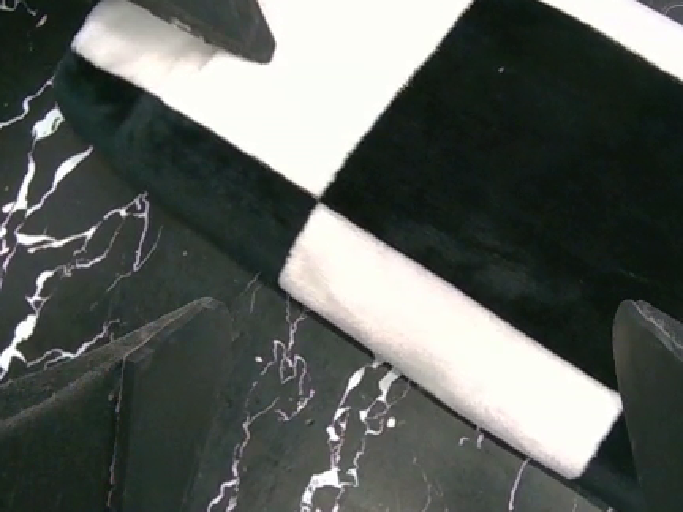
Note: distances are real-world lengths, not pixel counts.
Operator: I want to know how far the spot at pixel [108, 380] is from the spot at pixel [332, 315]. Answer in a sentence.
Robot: The real-world distance between the spot at pixel [108, 380] and the spot at pixel [332, 315] is approximately 23.5cm.
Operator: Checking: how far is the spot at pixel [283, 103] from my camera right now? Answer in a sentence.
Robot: The spot at pixel [283, 103] lies at roughly 33.8cm from the camera.
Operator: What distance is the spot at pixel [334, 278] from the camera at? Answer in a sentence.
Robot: From the lens, the spot at pixel [334, 278] is about 33.0cm away.
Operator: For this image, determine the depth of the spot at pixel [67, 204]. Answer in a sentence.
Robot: The distance from the camera to the spot at pixel [67, 204] is 38.5cm.
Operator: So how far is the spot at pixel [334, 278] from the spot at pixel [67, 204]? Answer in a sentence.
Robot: The spot at pixel [334, 278] and the spot at pixel [67, 204] are 15.4cm apart.
